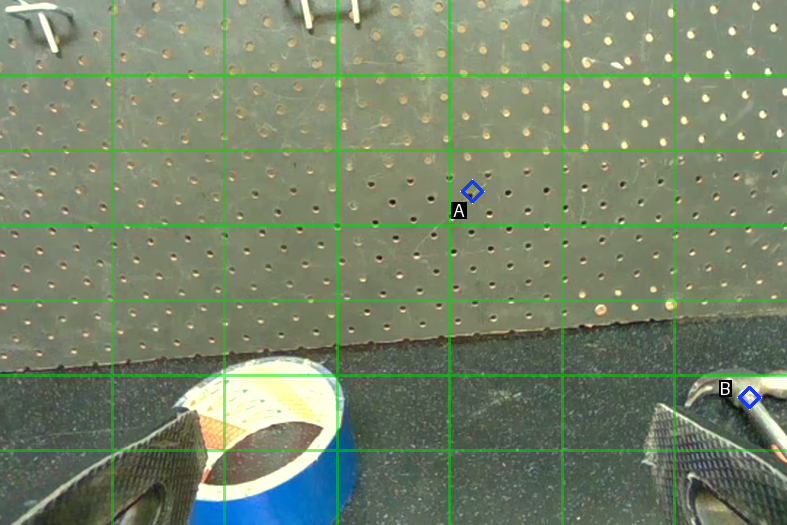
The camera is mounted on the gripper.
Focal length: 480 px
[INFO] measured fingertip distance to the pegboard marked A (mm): 233
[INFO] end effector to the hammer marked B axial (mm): 134
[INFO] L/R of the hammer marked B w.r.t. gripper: right
